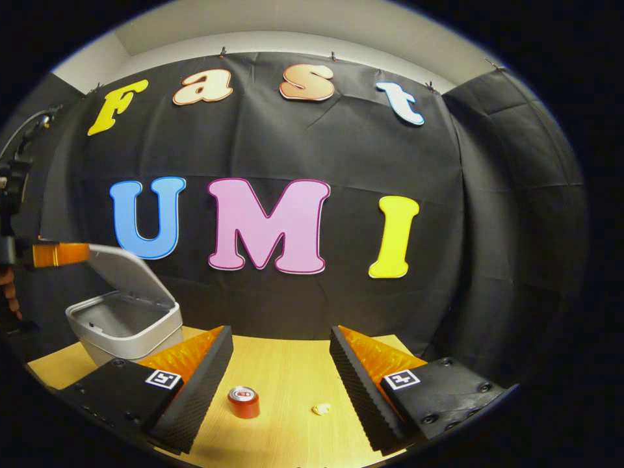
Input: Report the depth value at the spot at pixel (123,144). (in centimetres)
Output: Roughly 44.1cm from the viewpoint.
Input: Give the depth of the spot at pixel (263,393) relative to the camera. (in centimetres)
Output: 36.6cm, roughly.
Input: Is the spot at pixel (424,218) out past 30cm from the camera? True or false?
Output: true
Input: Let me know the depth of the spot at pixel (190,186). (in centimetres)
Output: It's 53.4cm away.
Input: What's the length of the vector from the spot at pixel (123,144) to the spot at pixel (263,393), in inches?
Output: Just about 39.8in.
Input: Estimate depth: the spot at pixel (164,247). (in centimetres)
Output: I'd estimate 54.2cm.
